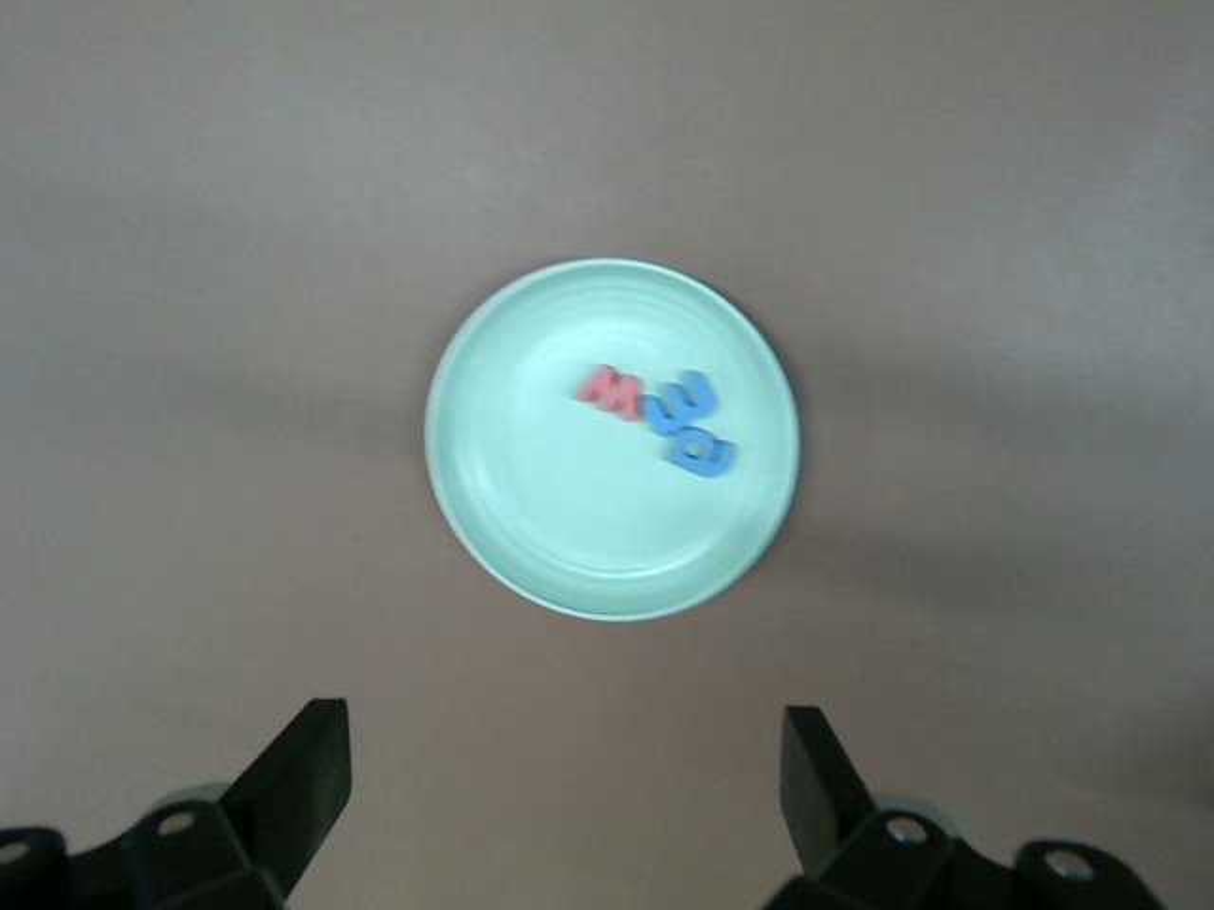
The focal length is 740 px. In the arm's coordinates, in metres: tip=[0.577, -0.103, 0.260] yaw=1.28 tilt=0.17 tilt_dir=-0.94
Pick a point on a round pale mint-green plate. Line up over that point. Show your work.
Round pale mint-green plate: at (558, 491)
Going straight down, the gripper lands at: (641, 471)
Gap right in the picture: about -0.048 m
Gap up in the picture: about -0.012 m
Picture right, in the arm's axes = (cos(yaw), sin(yaw)) = (cos(1.28), sin(1.28)) = (0.287, 0.958)
Picture up, in the arm's axes = (-sin(yaw), cos(yaw)) = (-0.958, 0.287)
Move = gap right * picture right + gap up * picture up = -0.048 * (0.287, 0.958) + (-0.012) * (-0.958, 0.287) = (-0.002, -0.049) m
Goal = tip + move = (0.577, -0.103) + (-0.002, -0.049) = (0.575, -0.152) m
Distance to move = sqrt((-0.002)^2 + (-0.049)^2) = 0.049 m
Lined up to begin with (within 0.02 m)? 0.049 >= 0.02, so no
